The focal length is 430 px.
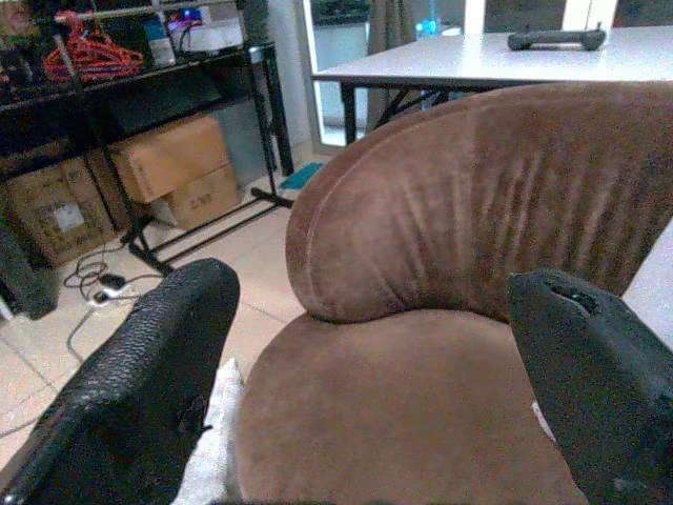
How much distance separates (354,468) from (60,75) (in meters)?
1.561

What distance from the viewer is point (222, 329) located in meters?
0.090

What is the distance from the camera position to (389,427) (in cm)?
54.4

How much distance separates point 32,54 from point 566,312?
76.61 inches

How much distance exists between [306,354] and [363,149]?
350 mm

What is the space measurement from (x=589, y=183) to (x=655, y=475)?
63.0cm

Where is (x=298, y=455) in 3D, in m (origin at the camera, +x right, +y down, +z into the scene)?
(-0.057, 0.255, 0.538)

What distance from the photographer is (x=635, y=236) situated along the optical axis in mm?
563

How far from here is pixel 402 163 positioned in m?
0.703

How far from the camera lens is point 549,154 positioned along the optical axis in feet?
2.073

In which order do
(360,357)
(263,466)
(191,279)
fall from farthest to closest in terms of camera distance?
(360,357) → (263,466) → (191,279)

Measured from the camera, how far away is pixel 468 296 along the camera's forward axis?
0.748 meters

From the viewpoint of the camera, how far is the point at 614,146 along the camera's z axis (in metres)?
0.583

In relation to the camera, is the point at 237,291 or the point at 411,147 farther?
the point at 411,147

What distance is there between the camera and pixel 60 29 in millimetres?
1279

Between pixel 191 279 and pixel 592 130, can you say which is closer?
pixel 191 279

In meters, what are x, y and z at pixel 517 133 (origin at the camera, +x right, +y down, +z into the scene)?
(0.269, -0.183, 0.660)

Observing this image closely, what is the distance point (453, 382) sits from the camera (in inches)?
23.86

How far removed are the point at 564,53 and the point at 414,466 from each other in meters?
0.894

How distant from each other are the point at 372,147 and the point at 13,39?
176.7 centimetres

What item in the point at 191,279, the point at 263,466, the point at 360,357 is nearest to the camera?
the point at 191,279

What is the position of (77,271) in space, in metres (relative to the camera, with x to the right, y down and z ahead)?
(-1.071, 0.081, 1.717)
